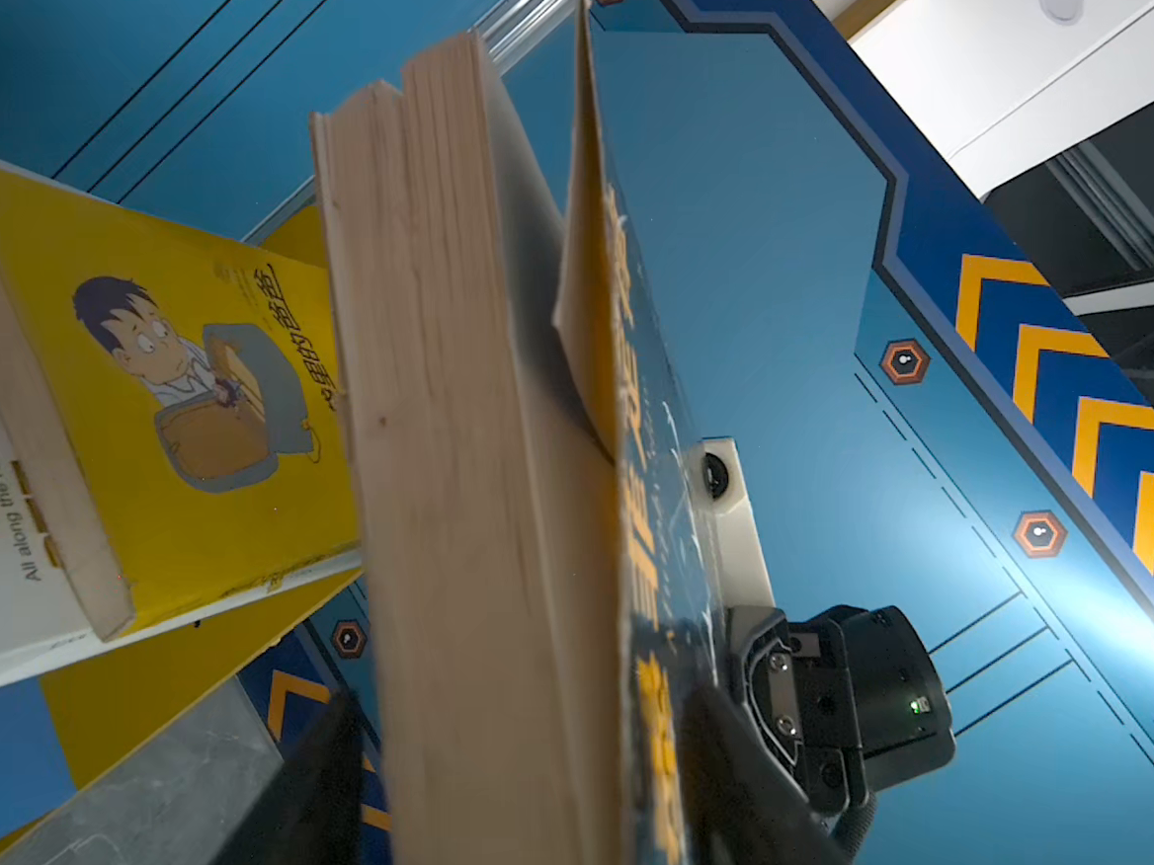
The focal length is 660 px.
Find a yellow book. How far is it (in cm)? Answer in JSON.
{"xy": [151, 338], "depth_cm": 23.8}
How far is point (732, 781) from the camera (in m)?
0.075
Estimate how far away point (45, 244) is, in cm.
21.6
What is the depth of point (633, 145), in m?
0.741
